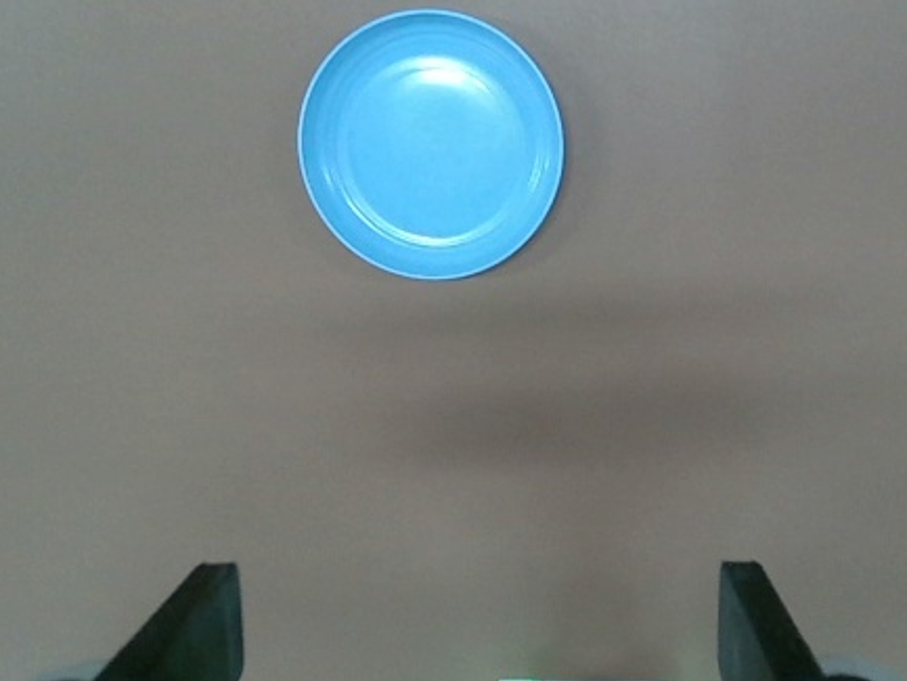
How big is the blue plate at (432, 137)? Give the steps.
Physical size ≈ 19.6 cm
Opposite edges: (431, 11), (431, 277)
Size in the image = 277 - 11 = 266 px
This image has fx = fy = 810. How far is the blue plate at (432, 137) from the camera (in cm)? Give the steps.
Depth = focal length * physical size / size in the image = 810 * 19.6 / 266 = 59.7 cm
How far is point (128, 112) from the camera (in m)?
0.630
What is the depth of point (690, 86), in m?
0.601
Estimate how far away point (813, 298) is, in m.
0.630
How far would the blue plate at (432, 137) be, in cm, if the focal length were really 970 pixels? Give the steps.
Depth = focal length * physical size / size in the image = 970 * 19.6 / 266 = 71.5 cm
